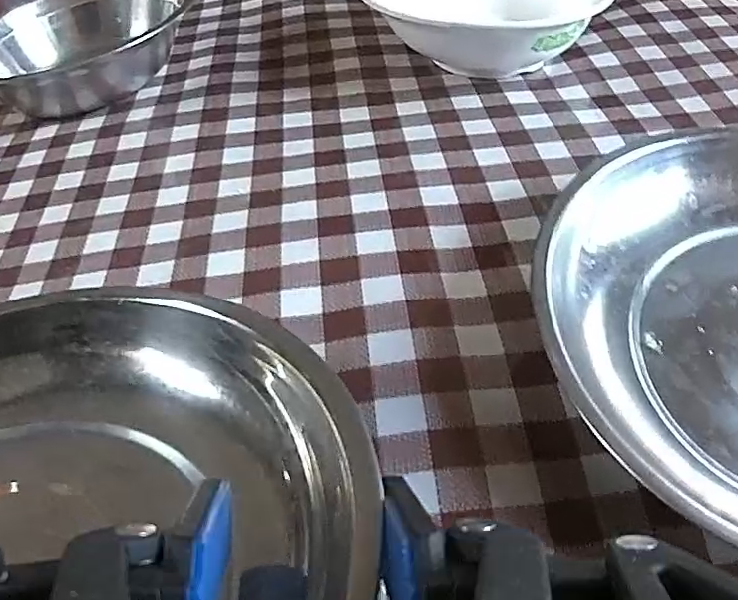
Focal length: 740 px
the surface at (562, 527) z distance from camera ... 199 mm.
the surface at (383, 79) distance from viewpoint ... 417 mm.
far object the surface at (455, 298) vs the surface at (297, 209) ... The surface at (297, 209).
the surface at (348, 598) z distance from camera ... 121 mm.
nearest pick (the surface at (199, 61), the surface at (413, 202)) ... The surface at (413, 202).
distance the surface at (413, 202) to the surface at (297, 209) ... 50 mm.
